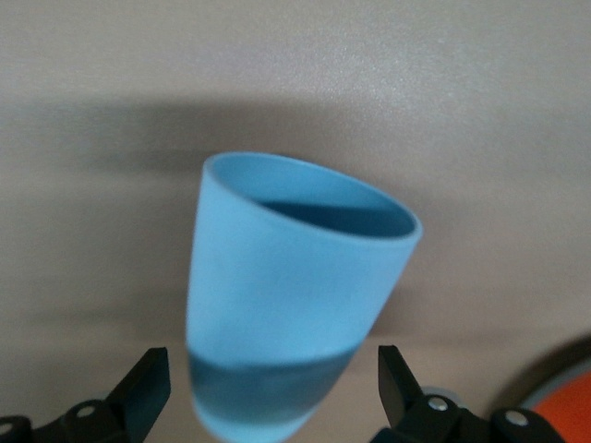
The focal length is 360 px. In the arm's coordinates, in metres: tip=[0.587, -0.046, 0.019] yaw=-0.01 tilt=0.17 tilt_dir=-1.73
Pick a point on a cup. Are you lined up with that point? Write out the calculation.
Cup: pixel (295, 295)
Going straight down, the gripper lands at: (274, 352)
Gap right in the image ≈ 0.011 m
Gap up in the image ≈ 0.054 m
Image right, in the arm's axes = (cos(yaw), sin(yaw)) = (cos(-0.01), sin(-0.01)) = (1.000, -0.010)
Image up, in the arm's axes = (-sin(yaw), cos(yaw)) = (0.010, 1.000)
Move = gap right × image right + gap up × image up = 0.011 × (1.000, -0.010) + 0.054 × (0.010, 1.000) = (0.012, 0.054) m
Goal = tip + move = (0.587, -0.046) + (0.012, 0.054) = (0.599, 0.008) m
Distance to move = √(0.012² + 0.054²) = 0.055 m
Lined up (within 0.02 m)? 0.055 ≥ 0.02, so no
